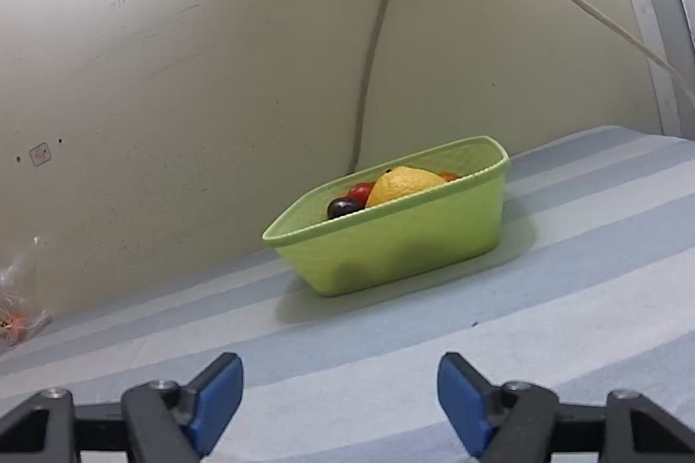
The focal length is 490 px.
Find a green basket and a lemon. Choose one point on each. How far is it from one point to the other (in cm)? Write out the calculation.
Green basket: at (439, 226), depth ≈ 28.5 cm
Lemon: at (398, 182), depth ≈ 30.1 cm
Gap in the image plane ≈ 3.6 cm
Depth gap = 30.1 - 28.5 = 1.6 cm
Distance = sqrt(gap in the image plane^2 + depth gap^2) = sqrt(3.6^2 + 1.6^2) = 3.9 cm
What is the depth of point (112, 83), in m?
0.498
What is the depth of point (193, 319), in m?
0.389
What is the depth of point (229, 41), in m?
0.482
